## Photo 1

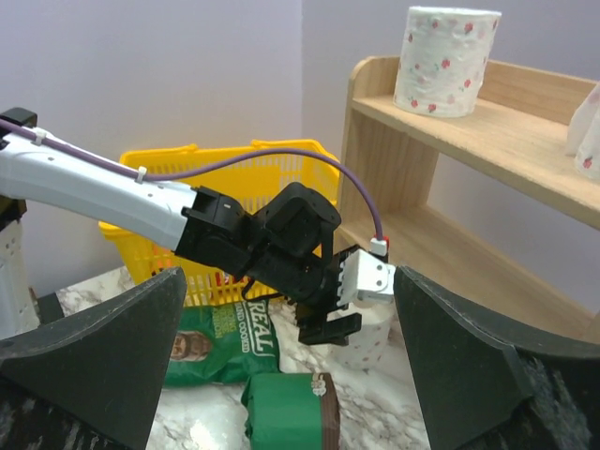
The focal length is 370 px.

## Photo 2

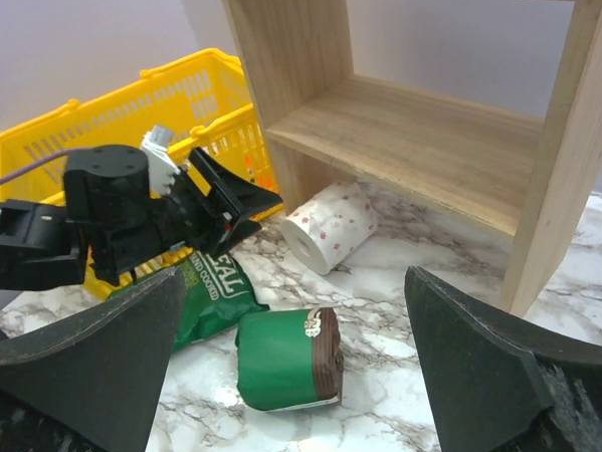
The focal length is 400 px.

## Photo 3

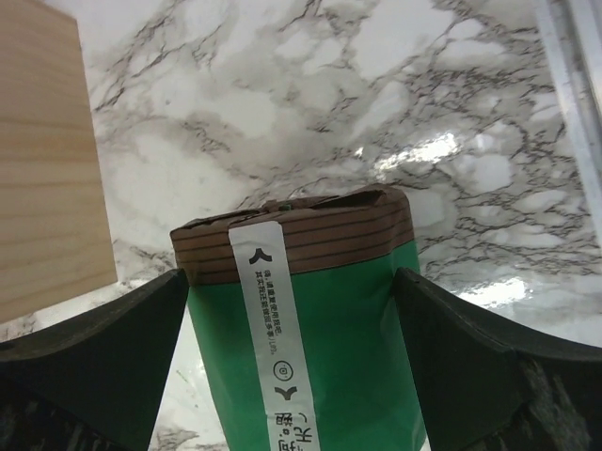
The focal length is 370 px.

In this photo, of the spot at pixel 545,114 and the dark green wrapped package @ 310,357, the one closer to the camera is the dark green wrapped package @ 310,357.
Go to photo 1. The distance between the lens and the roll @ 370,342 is sixty-one centimetres.
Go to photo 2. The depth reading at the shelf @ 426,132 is fifty centimetres.
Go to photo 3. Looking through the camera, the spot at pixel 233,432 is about fifteen centimetres away.
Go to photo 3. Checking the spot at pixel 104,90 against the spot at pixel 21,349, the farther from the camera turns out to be the spot at pixel 104,90.
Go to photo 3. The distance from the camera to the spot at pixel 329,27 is twenty-two centimetres.
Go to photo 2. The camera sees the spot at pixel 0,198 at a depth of fifty-six centimetres.
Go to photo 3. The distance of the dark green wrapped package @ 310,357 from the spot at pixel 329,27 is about nineteen centimetres.
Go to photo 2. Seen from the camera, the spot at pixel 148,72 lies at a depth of seventy-seven centimetres.
